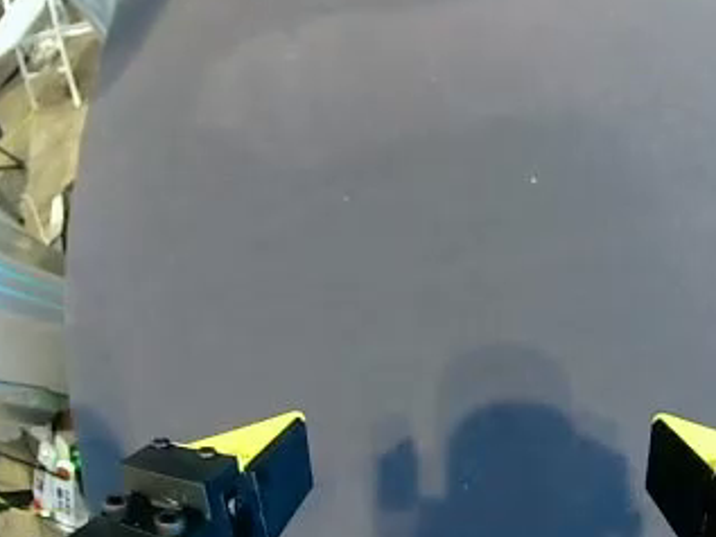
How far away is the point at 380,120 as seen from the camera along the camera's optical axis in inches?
11.41

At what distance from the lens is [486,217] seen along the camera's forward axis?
0.831 feet

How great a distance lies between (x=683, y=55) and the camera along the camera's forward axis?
240 millimetres

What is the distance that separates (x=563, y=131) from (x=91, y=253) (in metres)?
0.36

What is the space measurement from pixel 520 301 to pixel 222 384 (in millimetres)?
181

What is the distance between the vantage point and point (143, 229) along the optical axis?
328 millimetres

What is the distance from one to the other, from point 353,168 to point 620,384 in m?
0.20

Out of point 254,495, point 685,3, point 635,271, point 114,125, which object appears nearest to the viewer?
point 254,495

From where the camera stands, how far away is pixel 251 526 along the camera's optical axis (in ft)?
0.26

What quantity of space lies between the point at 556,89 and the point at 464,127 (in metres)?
0.06

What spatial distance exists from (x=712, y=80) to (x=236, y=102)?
337 millimetres

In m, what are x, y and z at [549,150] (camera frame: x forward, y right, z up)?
(0.252, 0.109, 0.069)

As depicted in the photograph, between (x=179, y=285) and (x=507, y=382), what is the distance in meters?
0.21

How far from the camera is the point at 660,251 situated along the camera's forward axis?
8.60 inches

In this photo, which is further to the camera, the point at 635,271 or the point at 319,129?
the point at 319,129

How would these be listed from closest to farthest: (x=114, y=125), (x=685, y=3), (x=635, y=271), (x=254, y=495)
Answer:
(x=254, y=495) < (x=635, y=271) < (x=685, y=3) < (x=114, y=125)

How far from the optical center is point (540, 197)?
0.809 feet

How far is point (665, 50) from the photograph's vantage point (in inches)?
9.64

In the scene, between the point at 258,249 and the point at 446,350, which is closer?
the point at 446,350

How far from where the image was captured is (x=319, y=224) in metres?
0.28

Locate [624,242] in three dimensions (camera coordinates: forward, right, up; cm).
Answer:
(22.6, 14.2, 1.4)

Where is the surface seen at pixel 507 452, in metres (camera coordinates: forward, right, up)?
(0.219, 0.071, -0.094)

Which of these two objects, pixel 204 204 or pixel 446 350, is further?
pixel 204 204
